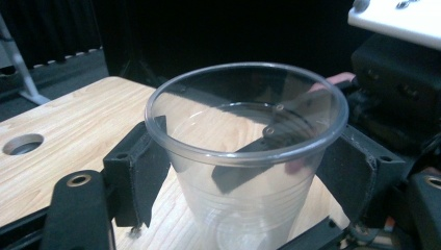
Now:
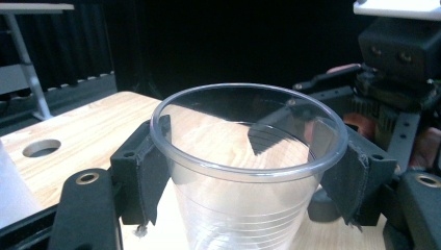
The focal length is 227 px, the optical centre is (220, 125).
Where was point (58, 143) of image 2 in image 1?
[41, 137]
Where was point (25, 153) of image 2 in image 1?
[5, 150]
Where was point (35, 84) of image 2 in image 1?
[19, 62]
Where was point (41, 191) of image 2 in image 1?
[23, 193]
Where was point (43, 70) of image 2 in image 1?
[26, 46]
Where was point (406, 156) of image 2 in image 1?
hidden
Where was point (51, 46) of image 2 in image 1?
[33, 19]
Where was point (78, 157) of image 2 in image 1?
[62, 154]
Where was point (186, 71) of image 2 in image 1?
[178, 49]
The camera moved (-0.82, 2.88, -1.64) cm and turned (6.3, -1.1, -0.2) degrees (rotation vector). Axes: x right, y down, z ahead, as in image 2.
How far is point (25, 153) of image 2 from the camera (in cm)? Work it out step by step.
In image 1: (5, 150)
Lens distortion: small
Without the rotation = (5, 150) rotated by (-6.3, 1.1, 0.2) degrees = (9, 174)
Shift in y = 174 - 153 = 21 px
Pixels from centre = 174 - 125 = 49 px
Depth = (focal length * move down - pixels from centre * move ahead) / shift = (227 * 2.88 - 49 * (-1.64)) / 21 = (653.76 - (-80.36)) / 21 = 734.12 / 21 = 35.0 cm
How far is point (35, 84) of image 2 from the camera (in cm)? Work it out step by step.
In image 1: (19, 62)
Lens distortion: small
Without the rotation = (19, 62) rotated by (-6.3, 1.1, 0.2) degrees = (31, 88)
Shift in x = 31 - 35 = -4 px, too small to triangulate
Depth ≈ 138.5 cm
